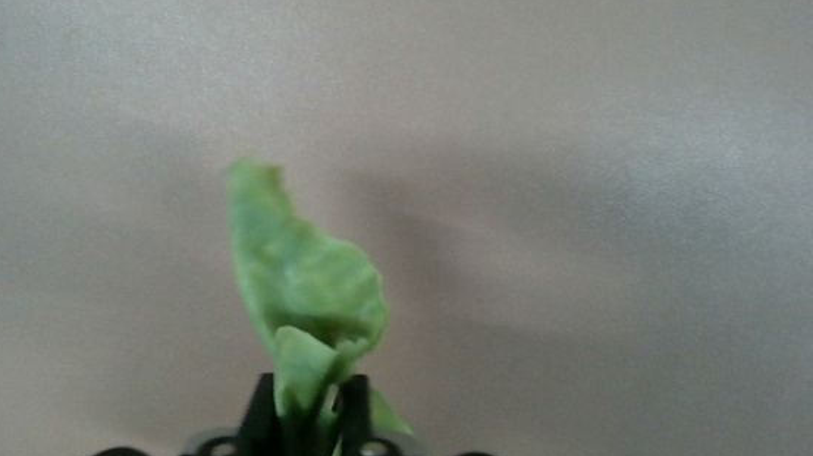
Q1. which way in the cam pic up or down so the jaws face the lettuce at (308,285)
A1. up

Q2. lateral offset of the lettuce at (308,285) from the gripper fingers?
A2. left by 0.1cm

